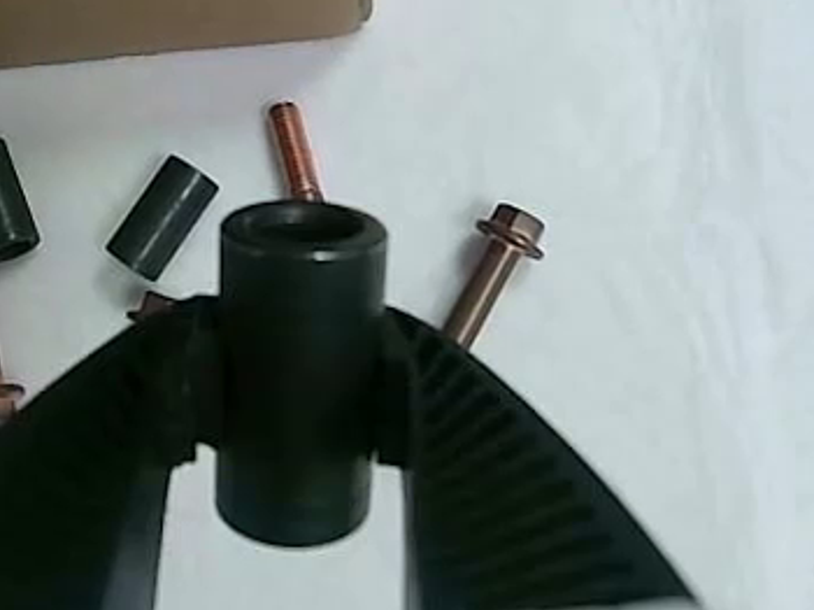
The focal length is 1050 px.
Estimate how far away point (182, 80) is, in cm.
31.6
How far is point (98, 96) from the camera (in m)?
0.32
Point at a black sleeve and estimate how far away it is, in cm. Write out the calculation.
Location: (301, 303)
Edges: (294, 546), (304, 202)
Size in pixels = sqrt((304 - 294)^2 + (546 - 202)^2) = 344 px
Physical size ≈ 4.4 cm
Depth = focal length * physical size / size in pixels = 1050 * 4.4 / 344 = 13.4 cm
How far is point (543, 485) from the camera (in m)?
0.10
